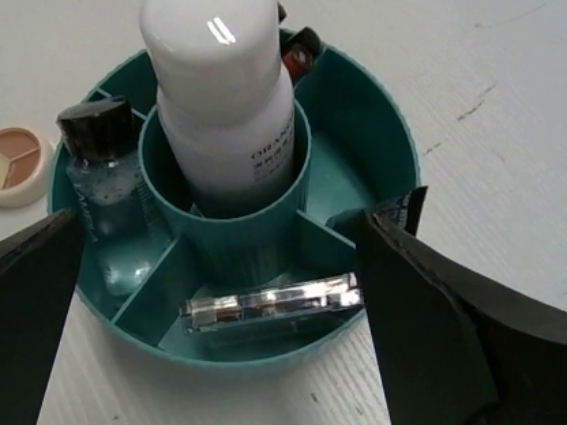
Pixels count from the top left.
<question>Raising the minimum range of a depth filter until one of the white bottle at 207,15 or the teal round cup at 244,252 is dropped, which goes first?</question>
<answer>the white bottle</answer>
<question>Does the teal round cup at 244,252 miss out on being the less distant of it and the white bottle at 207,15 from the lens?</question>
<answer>yes</answer>
